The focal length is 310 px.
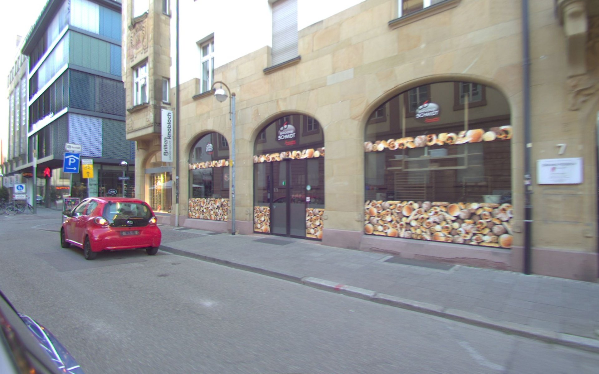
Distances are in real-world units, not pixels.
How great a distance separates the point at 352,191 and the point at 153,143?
11.0m

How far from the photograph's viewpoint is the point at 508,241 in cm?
564

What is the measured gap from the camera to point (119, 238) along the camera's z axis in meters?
7.29

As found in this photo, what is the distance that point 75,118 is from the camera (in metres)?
24.0

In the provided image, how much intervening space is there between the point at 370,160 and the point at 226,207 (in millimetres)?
5678

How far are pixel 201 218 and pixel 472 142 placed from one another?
31.8 ft

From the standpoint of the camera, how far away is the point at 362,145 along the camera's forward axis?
24.6ft

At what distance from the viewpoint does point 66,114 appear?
946 inches

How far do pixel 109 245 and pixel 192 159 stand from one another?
21.2 ft

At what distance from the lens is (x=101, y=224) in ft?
23.4

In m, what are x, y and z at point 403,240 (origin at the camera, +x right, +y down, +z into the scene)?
(2.40, 1.16, 6.88)

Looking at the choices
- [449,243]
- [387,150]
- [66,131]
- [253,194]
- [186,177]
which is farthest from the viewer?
[66,131]

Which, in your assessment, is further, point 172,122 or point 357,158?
point 172,122

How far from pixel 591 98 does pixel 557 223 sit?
1952 mm

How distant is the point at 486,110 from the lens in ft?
29.5

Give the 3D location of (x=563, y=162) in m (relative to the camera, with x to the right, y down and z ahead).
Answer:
(4.33, -0.37, 5.01)

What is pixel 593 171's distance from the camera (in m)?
4.82

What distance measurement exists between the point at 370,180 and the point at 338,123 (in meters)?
1.61

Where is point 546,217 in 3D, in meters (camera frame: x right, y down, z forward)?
(4.15, 0.50, 5.12)

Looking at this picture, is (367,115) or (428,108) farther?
(367,115)

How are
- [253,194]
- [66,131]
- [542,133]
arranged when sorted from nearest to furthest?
[542,133], [253,194], [66,131]

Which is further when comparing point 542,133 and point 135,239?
point 135,239

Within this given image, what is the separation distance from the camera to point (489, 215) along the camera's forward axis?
19.2 ft
